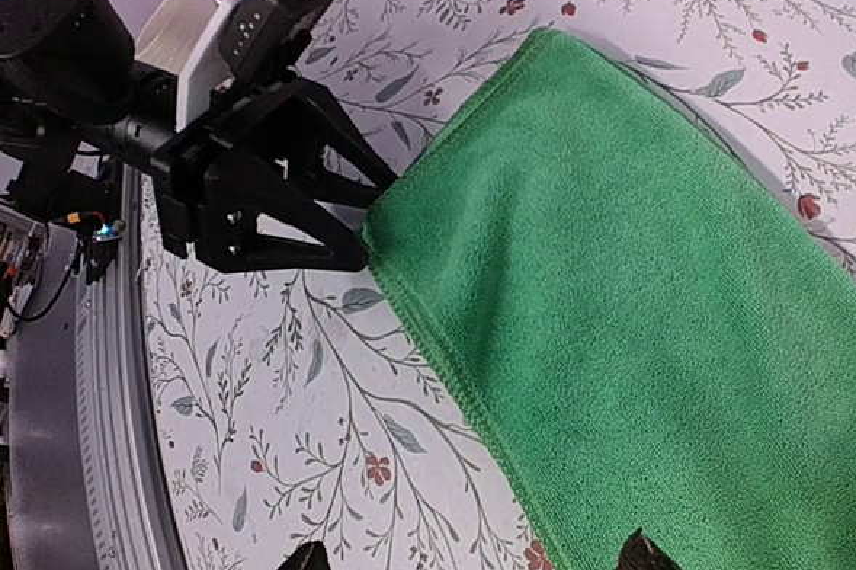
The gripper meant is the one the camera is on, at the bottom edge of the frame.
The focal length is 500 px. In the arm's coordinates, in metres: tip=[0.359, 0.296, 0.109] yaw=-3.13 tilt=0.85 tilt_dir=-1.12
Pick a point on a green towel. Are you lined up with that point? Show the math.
Green towel: pixel (666, 367)
Going straight down, the gripper lands at: (573, 518)
Offset right in the image ≈ 0.038 m
Offset up in the image ≈ 0.052 m
Image right, in the arm's axes = (cos(yaw), sin(yaw)) = (cos(-3.13), sin(-3.13)) = (-1.000, -0.012)
Image up, in the arm's axes = (-sin(yaw), cos(yaw)) = (0.012, -1.000)
Move = offset right * image right + offset up * image up = 0.038 * (-1.000, -0.012) + 0.052 * (0.012, -1.000) = (-0.037, -0.052) m
Target = tip + move = (0.359, 0.296) + (-0.037, -0.052) = (0.322, 0.244) m
Distance to move = sqrt((-0.037)^2 + (-0.052)^2) = 0.064 m
Lined up (within 0.02 m)? 0.064 >= 0.02, so no
